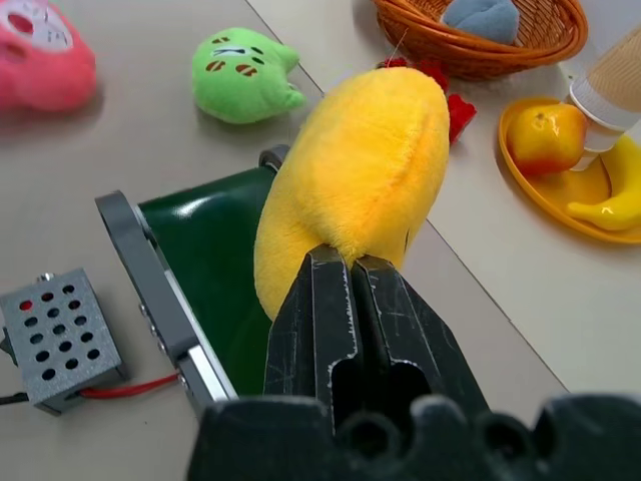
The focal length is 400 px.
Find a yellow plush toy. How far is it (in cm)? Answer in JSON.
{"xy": [355, 189], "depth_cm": 10.2}
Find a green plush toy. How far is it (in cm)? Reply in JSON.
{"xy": [241, 67], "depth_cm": 30.1}
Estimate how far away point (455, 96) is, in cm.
37.0
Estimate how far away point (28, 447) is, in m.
0.187
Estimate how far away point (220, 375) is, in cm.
16.6
